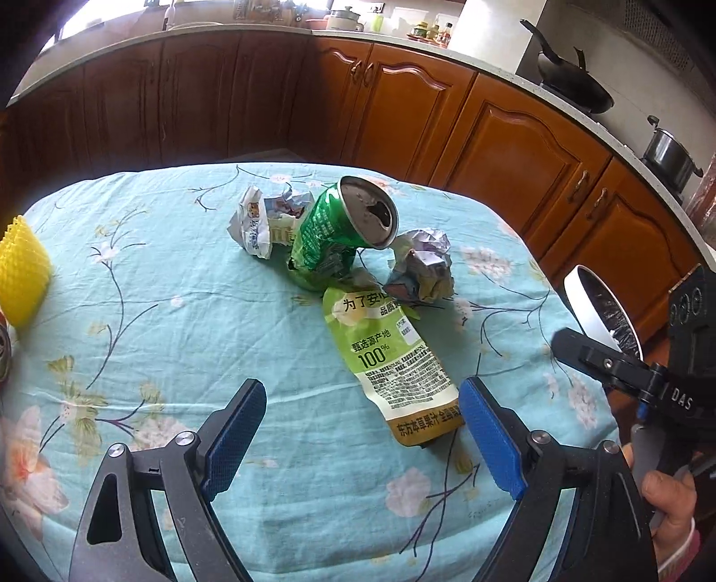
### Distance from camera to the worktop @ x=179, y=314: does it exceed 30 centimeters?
no

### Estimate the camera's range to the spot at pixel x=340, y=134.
104.6 centimeters

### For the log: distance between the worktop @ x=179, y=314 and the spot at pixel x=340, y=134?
116.6 centimeters

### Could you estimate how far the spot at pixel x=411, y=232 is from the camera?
20.7 centimeters

